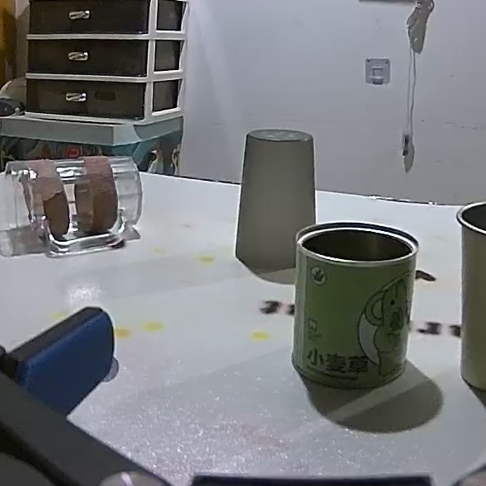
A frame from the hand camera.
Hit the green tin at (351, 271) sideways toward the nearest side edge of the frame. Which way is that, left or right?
right
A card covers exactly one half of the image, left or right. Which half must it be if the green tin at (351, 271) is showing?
left
